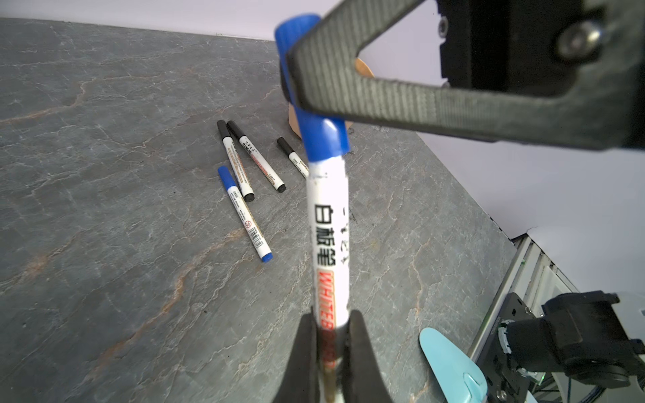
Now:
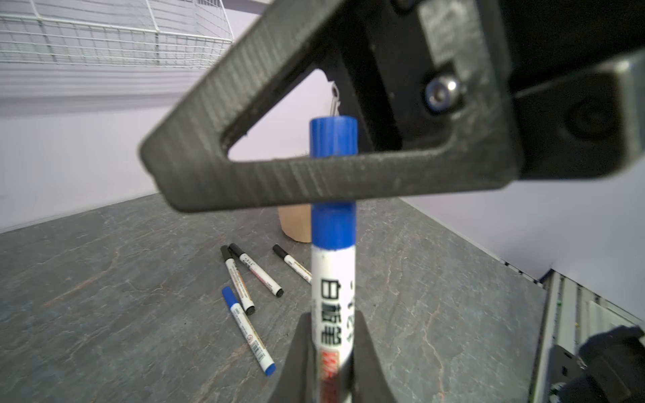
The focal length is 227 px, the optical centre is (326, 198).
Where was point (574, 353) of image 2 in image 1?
[523, 301]
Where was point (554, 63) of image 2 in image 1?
out of view
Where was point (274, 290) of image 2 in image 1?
[276, 184]
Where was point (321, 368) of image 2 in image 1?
moved
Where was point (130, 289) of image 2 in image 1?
[104, 138]
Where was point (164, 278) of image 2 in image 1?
[147, 137]
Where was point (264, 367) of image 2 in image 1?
[261, 254]
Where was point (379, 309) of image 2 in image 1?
[376, 229]
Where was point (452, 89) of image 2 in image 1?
moved
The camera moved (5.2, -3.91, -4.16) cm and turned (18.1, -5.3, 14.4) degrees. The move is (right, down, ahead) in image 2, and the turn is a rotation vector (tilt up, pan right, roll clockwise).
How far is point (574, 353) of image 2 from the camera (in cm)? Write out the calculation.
In image 1: (523, 301)
Lens distortion: small, but non-square pixels can throw off triangulation
Estimated depth ≈ 37.4 cm
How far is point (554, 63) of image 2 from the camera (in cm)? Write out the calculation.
In image 1: out of view, so can't triangulate
Estimated depth ≈ 4.7 cm
